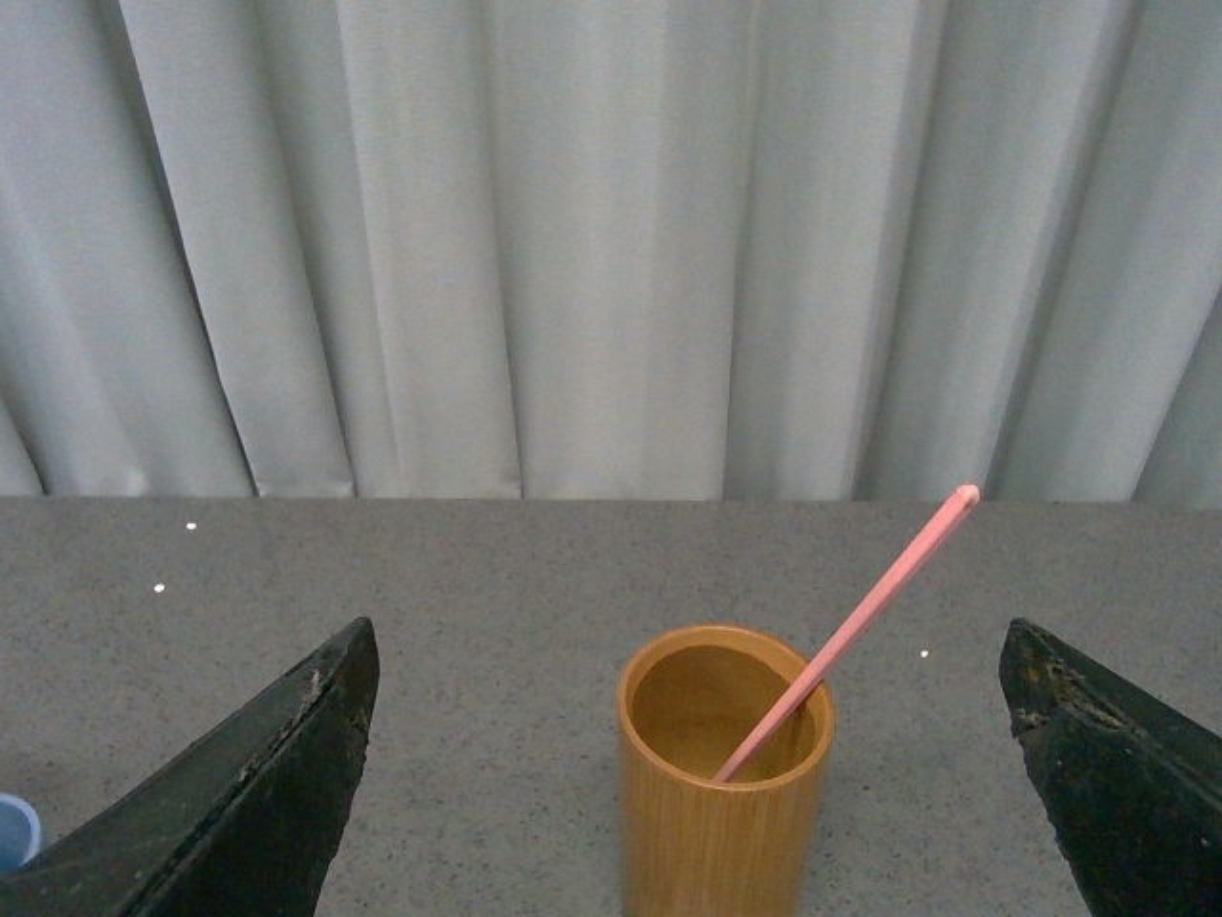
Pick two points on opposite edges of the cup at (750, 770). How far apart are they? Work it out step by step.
Actual span ≈ 7.2 cm
Edges: (621, 770), (823, 770)
Span in the image = 823 − 621 = 202 px
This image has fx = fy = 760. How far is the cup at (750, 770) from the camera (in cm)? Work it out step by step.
Depth = focal length × actual span / span in the image = 760 × 7.2 / 202 = 27.1 cm
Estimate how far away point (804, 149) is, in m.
0.527
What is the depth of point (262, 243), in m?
0.521
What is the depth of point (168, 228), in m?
0.538
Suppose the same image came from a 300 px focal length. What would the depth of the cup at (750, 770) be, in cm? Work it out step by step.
Depth = focal length × actual span / span in the image = 300 × 7.2 / 202 = 10.7 cm
